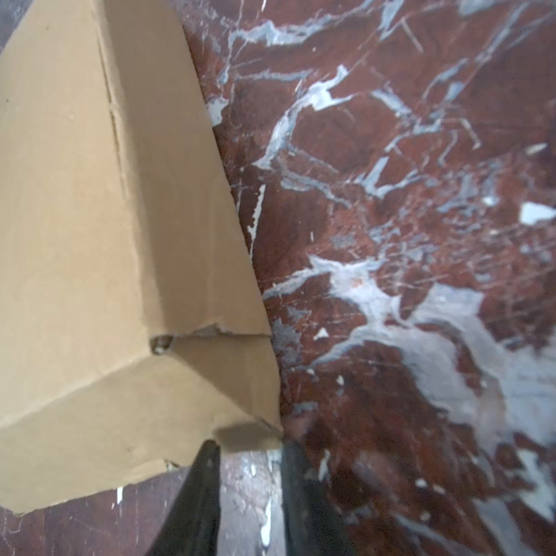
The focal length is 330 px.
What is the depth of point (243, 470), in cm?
11.1
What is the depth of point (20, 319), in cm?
10.5
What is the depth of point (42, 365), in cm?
9.2
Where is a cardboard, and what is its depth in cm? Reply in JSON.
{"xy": [99, 355], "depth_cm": 7.9}
